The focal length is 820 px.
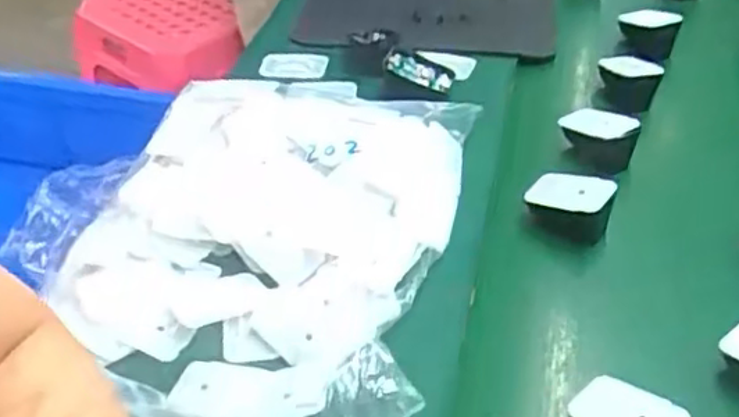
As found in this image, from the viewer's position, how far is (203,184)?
0.695 meters

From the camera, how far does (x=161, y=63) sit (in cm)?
154.1

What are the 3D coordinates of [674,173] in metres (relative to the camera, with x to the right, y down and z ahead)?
(0.324, -0.038, 0.849)

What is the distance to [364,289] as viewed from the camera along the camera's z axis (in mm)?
597

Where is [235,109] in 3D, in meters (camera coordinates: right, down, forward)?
(-0.120, -0.089, 0.746)

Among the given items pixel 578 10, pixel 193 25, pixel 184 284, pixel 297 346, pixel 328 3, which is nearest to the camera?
pixel 297 346

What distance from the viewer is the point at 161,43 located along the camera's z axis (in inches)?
60.93

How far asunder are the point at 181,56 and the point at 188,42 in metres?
0.029

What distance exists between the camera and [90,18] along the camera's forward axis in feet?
5.673

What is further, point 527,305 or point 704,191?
point 704,191

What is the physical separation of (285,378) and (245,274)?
108mm

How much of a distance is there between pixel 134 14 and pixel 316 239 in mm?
1157

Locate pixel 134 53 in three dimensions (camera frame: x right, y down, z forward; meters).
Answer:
(-0.454, -0.299, 1.628)

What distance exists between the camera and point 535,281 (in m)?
0.631

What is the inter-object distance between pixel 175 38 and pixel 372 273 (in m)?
1.054

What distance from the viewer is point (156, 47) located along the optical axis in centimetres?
156.5

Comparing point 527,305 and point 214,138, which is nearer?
point 527,305

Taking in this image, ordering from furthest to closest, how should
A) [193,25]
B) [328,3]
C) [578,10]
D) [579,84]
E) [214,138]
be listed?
1. [193,25]
2. [328,3]
3. [578,10]
4. [579,84]
5. [214,138]

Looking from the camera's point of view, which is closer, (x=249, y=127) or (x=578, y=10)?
(x=249, y=127)

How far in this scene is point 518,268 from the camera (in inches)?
25.25

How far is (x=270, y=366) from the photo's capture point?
56.3 centimetres

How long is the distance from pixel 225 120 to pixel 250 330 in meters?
0.224

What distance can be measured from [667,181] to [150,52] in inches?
42.19
